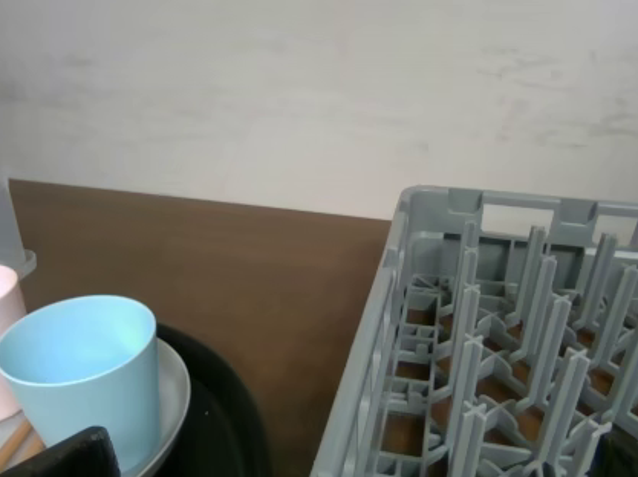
One statement says the blue cup is right of the image centre; another says it is left. Which should be rejected, the first or the second?
A. the first B. the second
A. the first
If the goal is to get the blue cup nearer the photo's vertical midline, should I tap its left or right side?
A. left B. right
A. left
